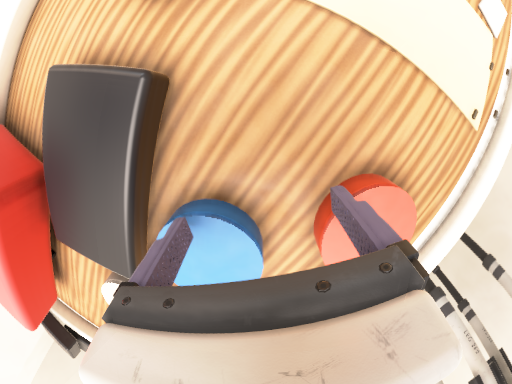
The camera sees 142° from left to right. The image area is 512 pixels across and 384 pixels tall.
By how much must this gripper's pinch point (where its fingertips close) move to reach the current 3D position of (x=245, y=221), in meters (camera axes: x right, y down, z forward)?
(-0.011, 0.011, 0.037)

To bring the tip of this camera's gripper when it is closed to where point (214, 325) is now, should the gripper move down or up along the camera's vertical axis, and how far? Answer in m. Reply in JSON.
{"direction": "down", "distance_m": 0.021}

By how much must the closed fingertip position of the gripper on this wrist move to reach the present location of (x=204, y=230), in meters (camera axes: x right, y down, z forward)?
(-0.046, 0.017, 0.021)

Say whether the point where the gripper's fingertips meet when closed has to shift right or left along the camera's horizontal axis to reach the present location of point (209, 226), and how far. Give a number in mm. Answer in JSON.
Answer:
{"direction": "left", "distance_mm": 41}

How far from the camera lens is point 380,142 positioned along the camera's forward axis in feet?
0.565

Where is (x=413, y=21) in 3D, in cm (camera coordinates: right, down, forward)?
(16.0, -17.4, 11.3)

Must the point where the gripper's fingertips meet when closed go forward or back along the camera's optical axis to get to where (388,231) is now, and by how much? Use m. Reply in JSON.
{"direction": "back", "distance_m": 0.070}

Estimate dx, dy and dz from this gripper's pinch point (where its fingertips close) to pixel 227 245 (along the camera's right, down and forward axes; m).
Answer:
(-0.027, 0.031, 0.027)

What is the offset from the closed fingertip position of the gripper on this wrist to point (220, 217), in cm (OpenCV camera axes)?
(-3.2, 0.5, 2.3)

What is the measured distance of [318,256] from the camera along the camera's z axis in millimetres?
225

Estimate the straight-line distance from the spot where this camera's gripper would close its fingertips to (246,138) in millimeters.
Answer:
68

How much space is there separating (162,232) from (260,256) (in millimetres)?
94

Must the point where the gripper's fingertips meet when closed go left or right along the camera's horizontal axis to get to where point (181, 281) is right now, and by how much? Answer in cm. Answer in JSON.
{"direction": "left", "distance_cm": 8.3}

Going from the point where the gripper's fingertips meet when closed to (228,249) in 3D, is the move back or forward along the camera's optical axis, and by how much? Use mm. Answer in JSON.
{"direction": "forward", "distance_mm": 29}

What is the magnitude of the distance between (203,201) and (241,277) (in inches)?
3.33

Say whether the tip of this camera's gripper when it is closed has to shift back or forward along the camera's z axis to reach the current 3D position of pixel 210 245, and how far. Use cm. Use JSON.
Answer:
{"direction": "forward", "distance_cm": 2.8}

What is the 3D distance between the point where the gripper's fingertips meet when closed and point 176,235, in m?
0.061

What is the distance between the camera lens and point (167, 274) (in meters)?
0.110

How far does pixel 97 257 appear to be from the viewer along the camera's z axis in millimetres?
182

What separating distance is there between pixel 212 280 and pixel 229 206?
81 millimetres
